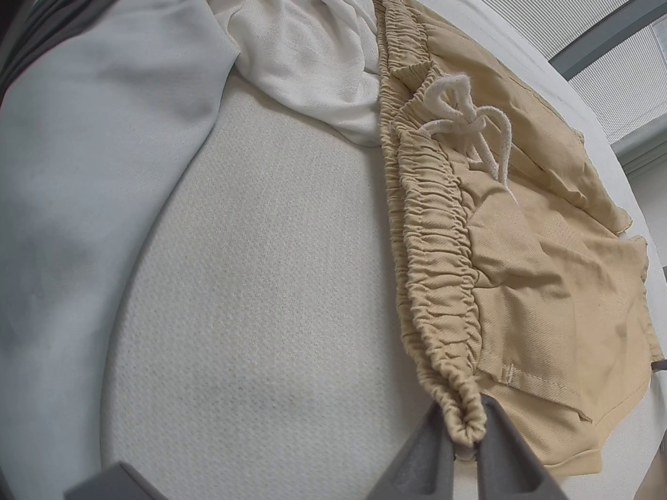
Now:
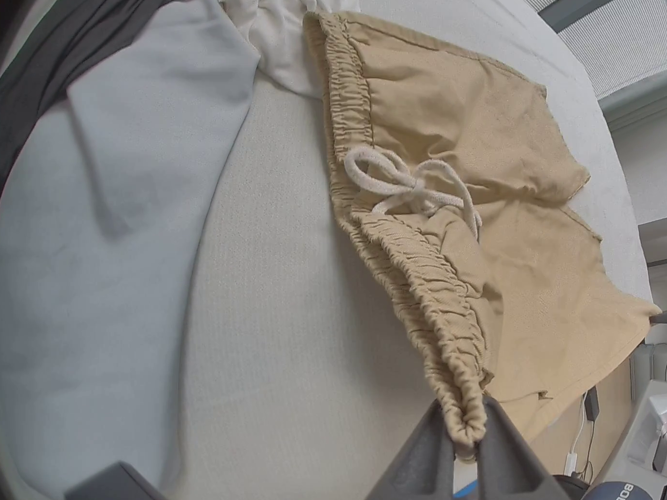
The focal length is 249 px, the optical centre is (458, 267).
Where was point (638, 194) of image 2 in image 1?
[655, 237]
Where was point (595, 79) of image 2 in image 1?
[605, 124]
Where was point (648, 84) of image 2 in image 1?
[657, 125]
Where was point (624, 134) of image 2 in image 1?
[635, 177]
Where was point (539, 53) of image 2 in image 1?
[562, 97]
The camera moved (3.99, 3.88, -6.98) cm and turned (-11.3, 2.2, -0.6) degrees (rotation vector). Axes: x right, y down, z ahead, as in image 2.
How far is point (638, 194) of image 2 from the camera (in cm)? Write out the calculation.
In image 1: (655, 237)
Lens distortion: too large to triangulate
Depth: about 159.5 cm
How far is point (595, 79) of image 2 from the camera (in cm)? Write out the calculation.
In image 1: (605, 124)
Lens distortion: too large to triangulate
Depth: about 123.4 cm
